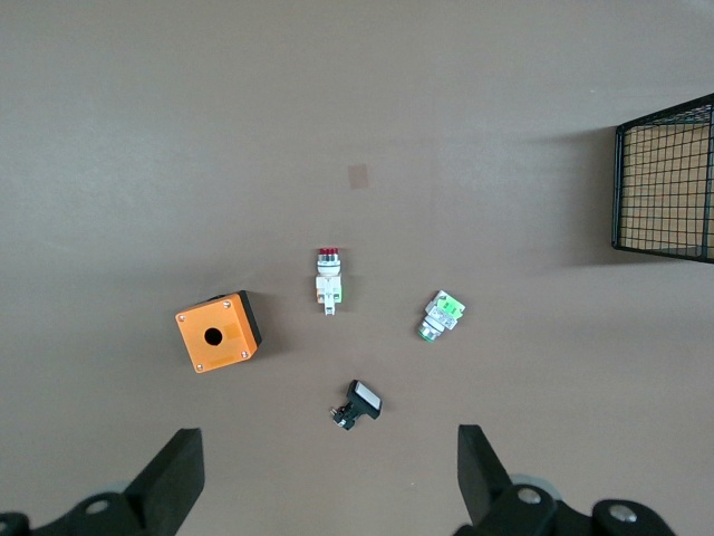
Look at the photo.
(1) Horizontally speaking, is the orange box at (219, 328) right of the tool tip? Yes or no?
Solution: no
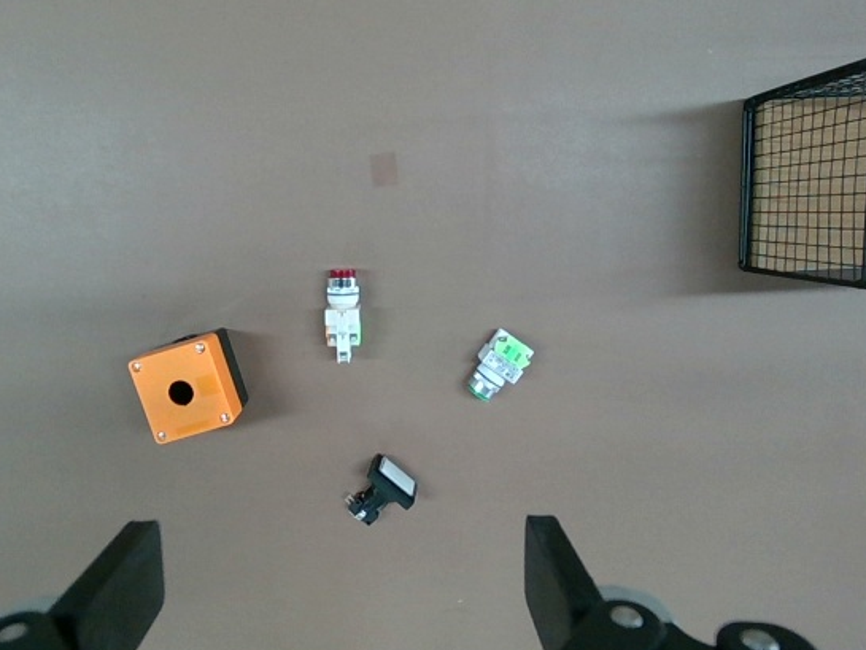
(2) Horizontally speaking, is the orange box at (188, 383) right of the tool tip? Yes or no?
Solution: no
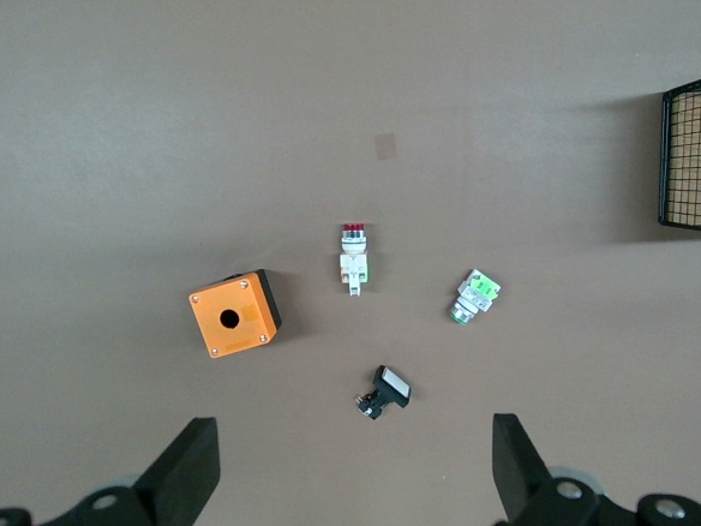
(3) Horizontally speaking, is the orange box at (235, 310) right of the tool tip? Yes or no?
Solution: no
